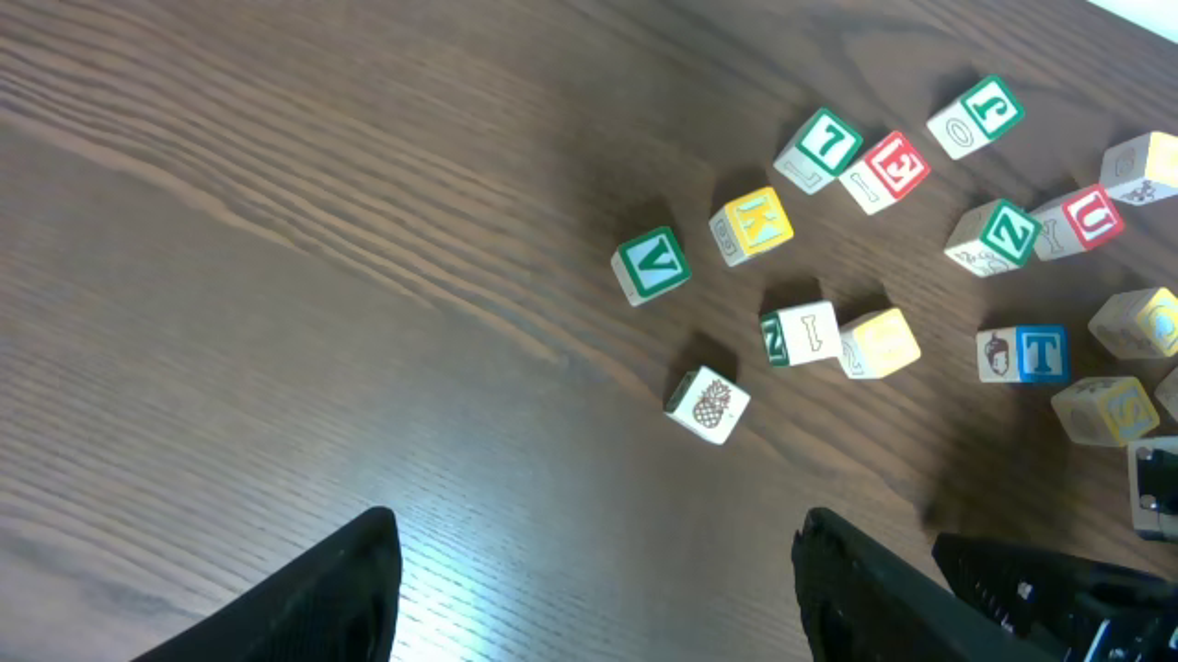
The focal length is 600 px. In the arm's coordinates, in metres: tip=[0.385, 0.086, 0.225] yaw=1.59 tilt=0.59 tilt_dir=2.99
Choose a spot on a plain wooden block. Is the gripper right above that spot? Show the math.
Plain wooden block: pixel (1107, 412)
Where the gripper would land: (543, 445)
Error right in the picture ~ 0.307 m
Error up in the picture ~ 0.018 m
Picture right, in the arm's axes = (cos(yaw), sin(yaw)) = (cos(1.59), sin(1.59)) = (-0.019, 1.000)
Picture up, in the arm's axes = (-sin(yaw), cos(yaw)) = (-1.000, -0.019)
Move = error right * picture right + error up * picture up = 0.307 * (-0.019, 1.000) + 0.018 * (-1.000, -0.019) = (-0.024, 0.307) m
New position = tip + move = (0.385, 0.086) + (-0.024, 0.307) = (0.361, 0.393) m
Length of the move = sqrt((-0.024)**2 + 0.307**2) = 0.308 m
Lined up (within 0.02 m)? 0.308 >= 0.02, so no
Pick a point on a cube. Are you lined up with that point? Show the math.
Cube: pixel (983, 113)
Where the gripper would land: (543, 445)
Error right in the picture ~ 0.244 m
Error up in the picture ~ 0.186 m
Picture right, in the arm's axes = (cos(yaw), sin(yaw)) = (cos(1.59), sin(1.59)) = (-0.019, 1.000)
Picture up, in the arm's axes = (-sin(yaw), cos(yaw)) = (-1.000, -0.019)
Move = error right * picture right + error up * picture up = 0.244 * (-0.019, 1.000) + 0.186 * (-1.000, -0.019) = (-0.191, 0.240) m
New position = tip + move = (0.385, 0.086) + (-0.191, 0.240) = (0.194, 0.326) m
Length of the move = sqrt((-0.191)**2 + 0.240**2) = 0.307 m
Lined up (within 0.02 m)? 0.307 >= 0.02, so no
